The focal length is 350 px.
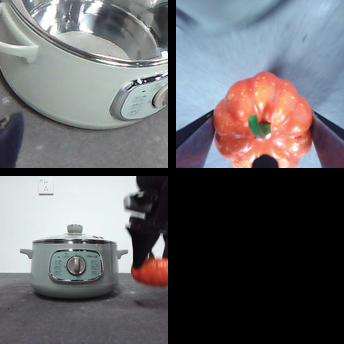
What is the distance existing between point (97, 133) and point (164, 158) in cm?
9.1

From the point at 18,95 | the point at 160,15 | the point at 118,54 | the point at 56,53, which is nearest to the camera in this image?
the point at 56,53

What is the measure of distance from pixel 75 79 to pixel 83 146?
0.110 metres

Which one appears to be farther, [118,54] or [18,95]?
[118,54]

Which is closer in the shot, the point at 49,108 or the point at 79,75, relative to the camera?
the point at 79,75

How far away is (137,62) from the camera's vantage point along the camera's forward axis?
34.3cm

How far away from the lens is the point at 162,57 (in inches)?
14.21

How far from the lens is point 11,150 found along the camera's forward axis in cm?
12.6

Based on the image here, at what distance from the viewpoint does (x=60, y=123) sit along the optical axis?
45.2 centimetres

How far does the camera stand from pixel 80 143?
44.0cm

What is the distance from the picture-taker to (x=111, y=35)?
538 mm

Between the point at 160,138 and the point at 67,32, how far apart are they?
21.1 centimetres

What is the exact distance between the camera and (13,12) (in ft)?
1.195

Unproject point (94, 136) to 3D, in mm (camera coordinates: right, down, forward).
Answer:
(13, 66, 448)

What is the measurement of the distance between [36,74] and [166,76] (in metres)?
0.141

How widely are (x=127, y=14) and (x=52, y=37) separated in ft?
0.658

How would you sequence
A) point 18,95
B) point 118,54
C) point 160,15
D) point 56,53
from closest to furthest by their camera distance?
1. point 56,53
2. point 18,95
3. point 160,15
4. point 118,54

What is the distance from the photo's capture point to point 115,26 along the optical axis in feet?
1.736

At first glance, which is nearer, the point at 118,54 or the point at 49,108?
the point at 49,108

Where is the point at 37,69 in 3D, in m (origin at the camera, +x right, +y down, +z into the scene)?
(-0.049, -0.016, 0.380)

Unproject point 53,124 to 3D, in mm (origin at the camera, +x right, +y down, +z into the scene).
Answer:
(-37, 50, 450)

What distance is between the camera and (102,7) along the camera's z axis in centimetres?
51.3

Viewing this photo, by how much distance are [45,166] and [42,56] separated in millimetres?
130
